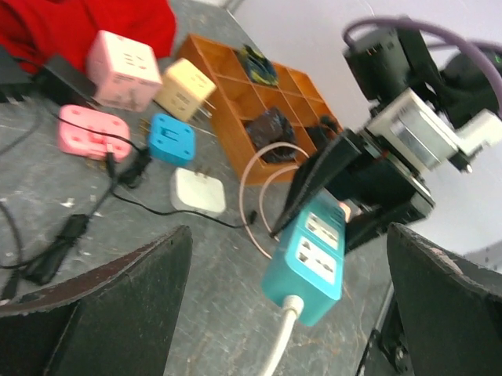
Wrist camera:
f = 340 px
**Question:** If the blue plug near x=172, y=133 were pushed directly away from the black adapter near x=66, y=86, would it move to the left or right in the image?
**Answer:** Right.

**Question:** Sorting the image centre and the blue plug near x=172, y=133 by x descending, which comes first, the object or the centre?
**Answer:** The centre.

